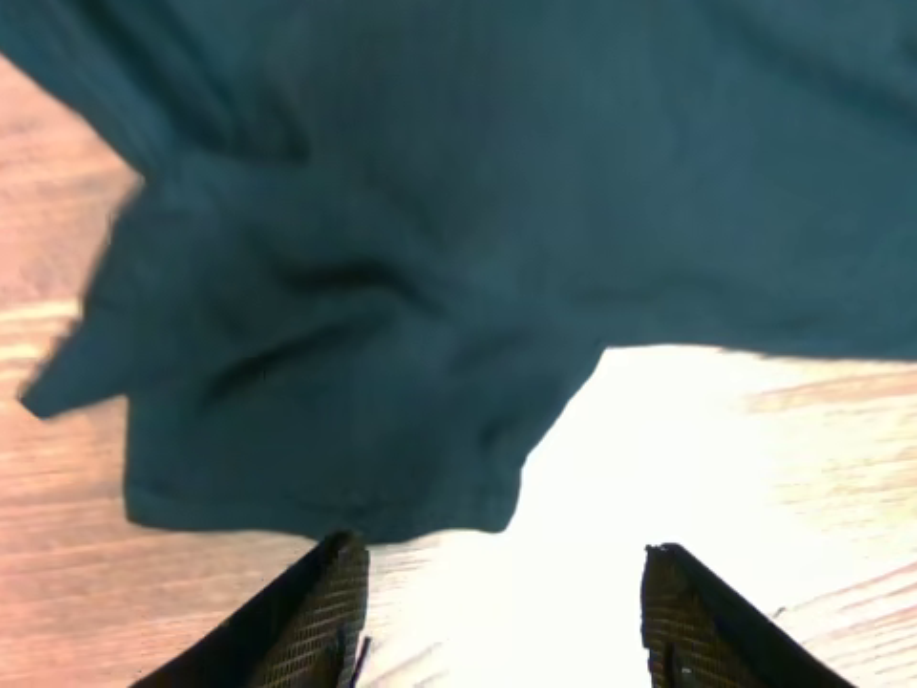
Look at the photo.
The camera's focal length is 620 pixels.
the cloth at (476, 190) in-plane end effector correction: Left by 1.1 centimeters, then up by 2.5 centimeters
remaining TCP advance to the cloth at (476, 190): 15.0 centimeters
